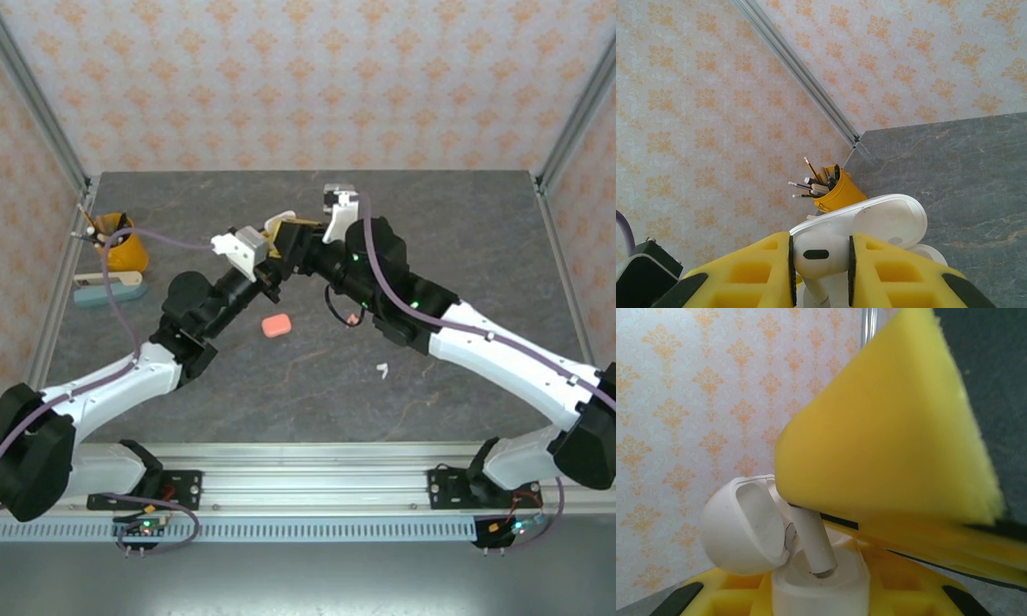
<question>quick check: the spot at <861, 212> or the white earbud located at <815, 254> closer to cam?
A. the white earbud located at <815, 254>
B. the spot at <861, 212></question>
<answer>A.</answer>
<question>Now determine: the spot at <993, 234> or the spot at <756, 166>, which is farther from the camera?
A. the spot at <756, 166>
B. the spot at <993, 234></question>
<answer>A.</answer>
<question>How far from the camera would you say the spot at <816, 120> is?
A. 39 cm
B. 81 cm</question>
<answer>B.</answer>
<question>What's the distance from my viewpoint to the spot at <797, 104>?
A. 77 cm
B. 185 cm
C. 119 cm</question>
<answer>A.</answer>
